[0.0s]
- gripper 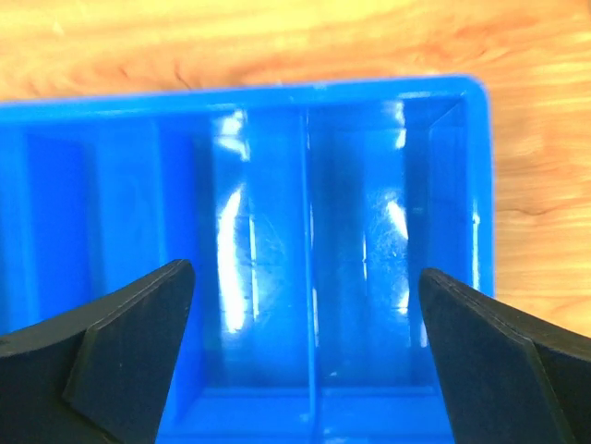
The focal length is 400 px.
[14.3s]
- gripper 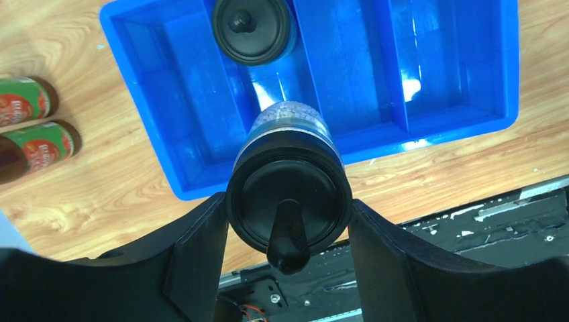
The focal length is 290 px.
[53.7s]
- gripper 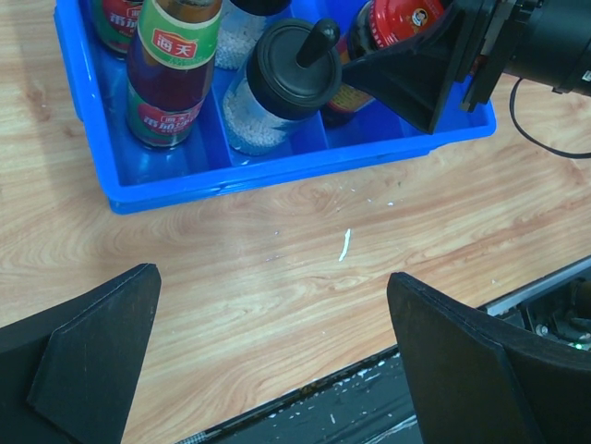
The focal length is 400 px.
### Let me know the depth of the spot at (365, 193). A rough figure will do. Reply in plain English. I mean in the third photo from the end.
I'd estimate 0.28 metres.

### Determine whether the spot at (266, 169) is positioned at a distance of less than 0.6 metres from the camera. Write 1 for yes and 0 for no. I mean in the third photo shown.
1

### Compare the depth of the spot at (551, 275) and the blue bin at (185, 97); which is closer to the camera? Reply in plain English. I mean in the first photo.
The blue bin at (185, 97) is in front.

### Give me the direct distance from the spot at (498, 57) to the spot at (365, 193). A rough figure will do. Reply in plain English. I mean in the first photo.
That's roughly 0.13 metres.

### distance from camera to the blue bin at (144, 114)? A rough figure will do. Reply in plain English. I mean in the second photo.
Somewhere near 0.29 metres.

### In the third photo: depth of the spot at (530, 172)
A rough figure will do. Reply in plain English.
0.52 metres or so.

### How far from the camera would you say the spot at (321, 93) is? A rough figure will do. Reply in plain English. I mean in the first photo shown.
It's roughly 0.20 metres from the lens.

